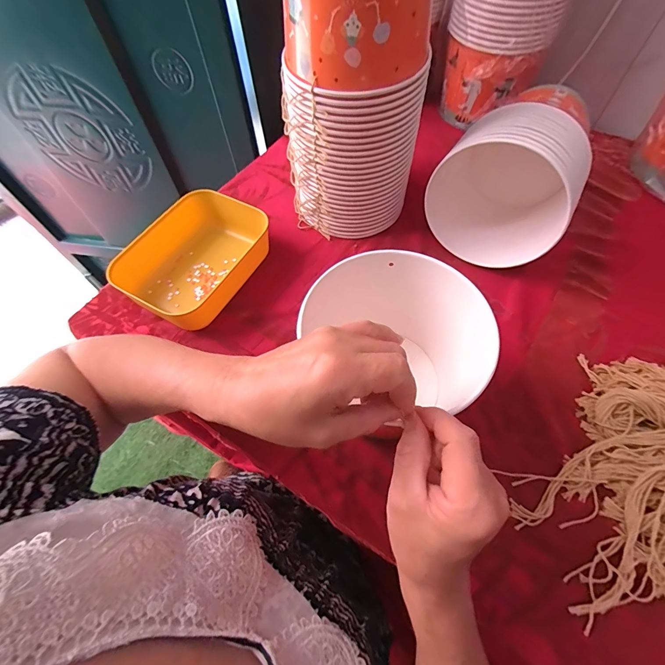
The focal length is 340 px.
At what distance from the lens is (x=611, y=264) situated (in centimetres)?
48.1

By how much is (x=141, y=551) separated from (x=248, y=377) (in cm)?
11.8

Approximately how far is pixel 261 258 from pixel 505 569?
43.8cm

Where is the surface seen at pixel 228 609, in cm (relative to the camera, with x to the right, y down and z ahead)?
(-6.5, 17.2, 21.3)

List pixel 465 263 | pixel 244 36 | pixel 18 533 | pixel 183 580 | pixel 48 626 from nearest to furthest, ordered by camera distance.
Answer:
1. pixel 48 626
2. pixel 18 533
3. pixel 183 580
4. pixel 465 263
5. pixel 244 36

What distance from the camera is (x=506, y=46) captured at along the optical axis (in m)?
0.512

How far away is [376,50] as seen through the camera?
0.320m

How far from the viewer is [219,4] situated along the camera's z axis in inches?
19.10

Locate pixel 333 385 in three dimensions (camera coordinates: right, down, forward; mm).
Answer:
(1, 29, 189)

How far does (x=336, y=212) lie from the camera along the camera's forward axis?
1.584 feet

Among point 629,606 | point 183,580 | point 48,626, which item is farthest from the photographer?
point 629,606

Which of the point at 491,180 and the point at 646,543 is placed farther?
the point at 491,180

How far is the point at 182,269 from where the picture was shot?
50.1 centimetres

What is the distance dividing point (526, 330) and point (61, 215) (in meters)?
1.311

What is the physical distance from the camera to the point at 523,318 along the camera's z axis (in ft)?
1.440

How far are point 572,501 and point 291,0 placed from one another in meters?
0.549

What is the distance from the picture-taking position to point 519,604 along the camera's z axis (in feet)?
0.985

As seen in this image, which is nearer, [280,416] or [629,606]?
[280,416]

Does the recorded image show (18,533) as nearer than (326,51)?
Yes

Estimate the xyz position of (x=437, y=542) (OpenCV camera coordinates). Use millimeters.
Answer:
(62, 125, 204)

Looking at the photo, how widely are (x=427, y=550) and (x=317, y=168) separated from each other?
415 millimetres

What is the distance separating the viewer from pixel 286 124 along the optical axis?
1.384ft

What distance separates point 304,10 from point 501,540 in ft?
1.721
